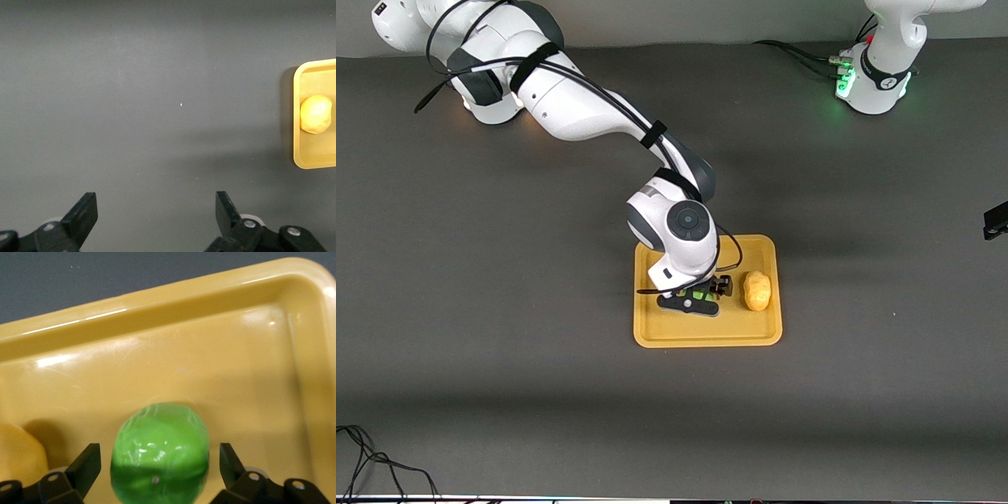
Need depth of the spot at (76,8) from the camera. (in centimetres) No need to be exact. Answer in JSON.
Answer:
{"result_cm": 48}
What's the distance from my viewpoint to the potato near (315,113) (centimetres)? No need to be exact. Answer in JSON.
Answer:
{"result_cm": 47}
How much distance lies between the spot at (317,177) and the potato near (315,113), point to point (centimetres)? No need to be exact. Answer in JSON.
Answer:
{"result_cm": 19}
